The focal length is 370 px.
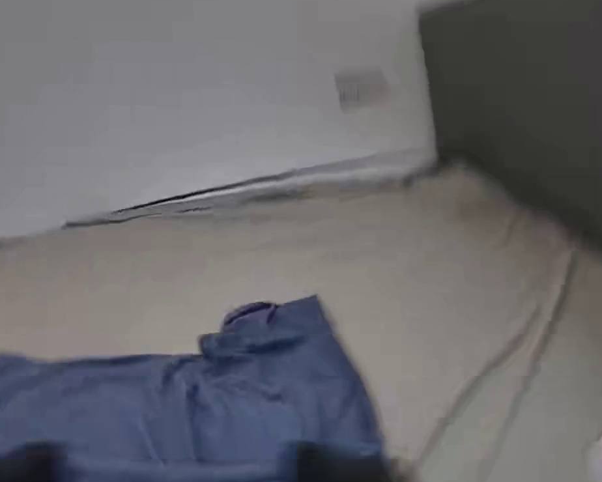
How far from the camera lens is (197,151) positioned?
124.3 centimetres

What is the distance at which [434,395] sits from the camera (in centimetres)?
42.8

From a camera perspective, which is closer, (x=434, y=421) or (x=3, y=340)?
(x=434, y=421)

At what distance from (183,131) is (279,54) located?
0.421m

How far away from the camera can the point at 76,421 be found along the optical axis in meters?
0.389

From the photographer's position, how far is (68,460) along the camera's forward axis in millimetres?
323

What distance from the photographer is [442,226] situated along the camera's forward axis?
0.843 metres

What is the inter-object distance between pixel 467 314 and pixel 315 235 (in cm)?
39.5

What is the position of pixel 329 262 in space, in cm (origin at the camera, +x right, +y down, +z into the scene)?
(5.6, 4.1, 73.9)

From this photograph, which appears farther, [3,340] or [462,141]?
[462,141]

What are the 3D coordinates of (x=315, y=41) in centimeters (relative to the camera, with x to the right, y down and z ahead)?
(9.1, -65.6, 115.1)

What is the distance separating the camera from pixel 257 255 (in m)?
0.796

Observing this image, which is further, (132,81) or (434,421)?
(132,81)

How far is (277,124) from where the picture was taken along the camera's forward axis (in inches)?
49.17

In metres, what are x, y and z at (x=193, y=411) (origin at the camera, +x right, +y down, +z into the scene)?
(-0.127, 0.215, 0.418)

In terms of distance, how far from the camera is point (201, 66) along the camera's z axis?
112.4 cm

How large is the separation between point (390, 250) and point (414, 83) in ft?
2.603

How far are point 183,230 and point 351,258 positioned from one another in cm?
48.6

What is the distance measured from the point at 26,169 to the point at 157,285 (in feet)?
3.044

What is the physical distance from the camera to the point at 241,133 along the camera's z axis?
124.2 centimetres

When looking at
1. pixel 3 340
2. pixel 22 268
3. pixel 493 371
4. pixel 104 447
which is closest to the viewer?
pixel 104 447

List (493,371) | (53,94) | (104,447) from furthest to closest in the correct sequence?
(53,94) → (493,371) → (104,447)

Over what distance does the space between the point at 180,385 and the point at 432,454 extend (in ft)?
1.091
